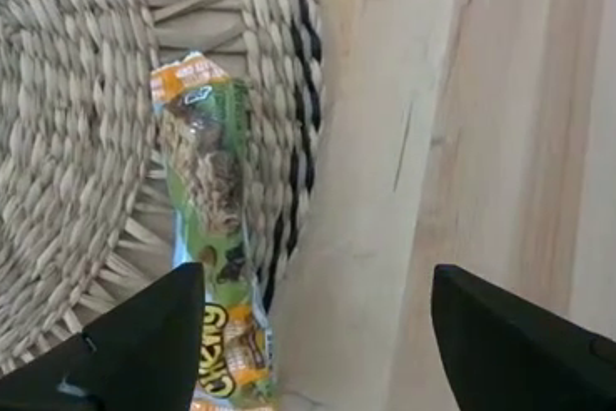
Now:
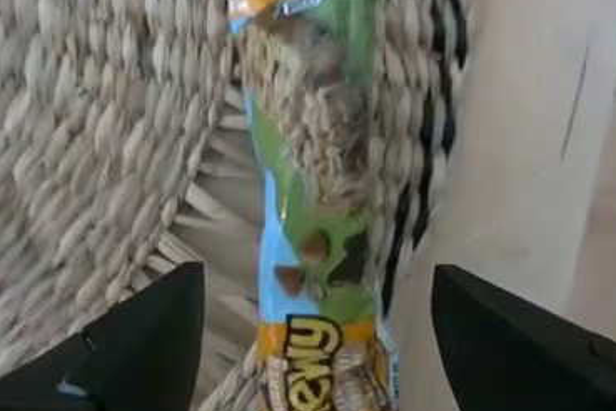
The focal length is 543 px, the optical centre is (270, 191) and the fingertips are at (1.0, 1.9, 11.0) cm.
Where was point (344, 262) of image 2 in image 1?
[226, 266]
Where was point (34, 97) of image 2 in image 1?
[16, 162]
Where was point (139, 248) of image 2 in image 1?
[93, 264]
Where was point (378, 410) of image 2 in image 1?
[254, 365]
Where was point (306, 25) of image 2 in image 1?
[198, 112]
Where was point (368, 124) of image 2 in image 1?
[243, 175]
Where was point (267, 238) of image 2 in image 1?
[178, 253]
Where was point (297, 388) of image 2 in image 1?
[200, 352]
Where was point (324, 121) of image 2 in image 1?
[210, 175]
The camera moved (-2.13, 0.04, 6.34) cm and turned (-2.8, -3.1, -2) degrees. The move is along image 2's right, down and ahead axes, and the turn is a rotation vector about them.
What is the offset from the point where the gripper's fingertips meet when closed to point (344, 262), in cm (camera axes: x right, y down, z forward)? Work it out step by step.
In image 1: (226, 266)
Lens distortion: small
Corrected for the turn = (226, 266) rotated by (2.8, 3.1, 2) degrees = (254, 238)
Shift in x = 254 − 344 = -90 px
Pixels from centre = 254 − 270 = -16 px
Depth = (focal length × move right − pixels from centre × move ahead) ÷ shift = (543 × (-2.13) − (-16) × 6.34) ÷ (-90) = (-1156.59 − (-101.44)) ÷ (-90) = -1055.15 ÷ (-90) = 11.7 cm
Right of the camera = (x − centre x) × depth ÷ focal length = (344 − 270) × 11.7 ÷ 543 = 1.6 cm
Down from the camera = (y − centre y) × depth ÷ focal length = (262 − 191) × 11.7 ÷ 543 = 1.5 cm
Offset = (right, down, depth) − fingertips = (1.6, 1.5, 11.7) − (1.0, 1.9, 11.0) = (0.6, -0.4, 0.7) cm
Between the fingers? maybe
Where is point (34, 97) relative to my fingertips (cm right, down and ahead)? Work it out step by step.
In image 1: (16, 162)
Lens distortion: small
Corrected for the turn = (16, 162) rotated by (2.8, 3.1, 2) degrees = (52, 128)
Shift in y = 128 − 97 = 31 px
Pixels from centre = 128 − 191 = -63 px
Depth = (focal length × move down − pixels from centre × move ahead) ÷ shift = (543 × 0.04 − (-63) × 6.34) ÷ 31 = (21.72 − (-399.42)) ÷ 31 = 421.14 ÷ 31 = 13.6 cm
Right of the camera = (x − centre x) × depth ÷ focal length = (34 − 270) × 13.6 ÷ 543 = -5.9 cm
Down from the camera = (y − centre y) × depth ÷ focal length = (97 − 191) × 13.6 ÷ 543 = -2.4 cm
Offset = (right, down, depth) − fingertips = (-5.9, -2.4, 13.6) − (1.0, 1.9, 11.0) = (-6.9, -4.3, 2.6) cm
Between the fingers? no
